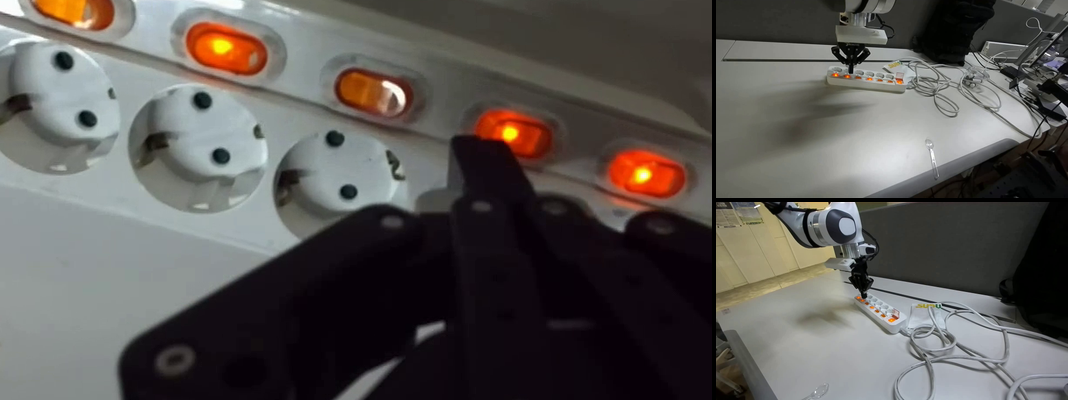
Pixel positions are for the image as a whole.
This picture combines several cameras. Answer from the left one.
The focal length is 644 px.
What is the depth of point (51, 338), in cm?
25.1
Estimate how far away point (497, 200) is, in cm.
13.2
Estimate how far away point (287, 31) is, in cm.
17.4
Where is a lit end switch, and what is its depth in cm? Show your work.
Position in the image: (646, 174)
Opposite edges: (605, 164), (686, 183)
Apparent size = √((686 - 605)² + (183 - 164)²) = 83 px
Physical size ≈ 2.5 cm
Distance from the camera = focal length × physical size / apparent size = 644 × 2.5 / 83 = 19.4 cm
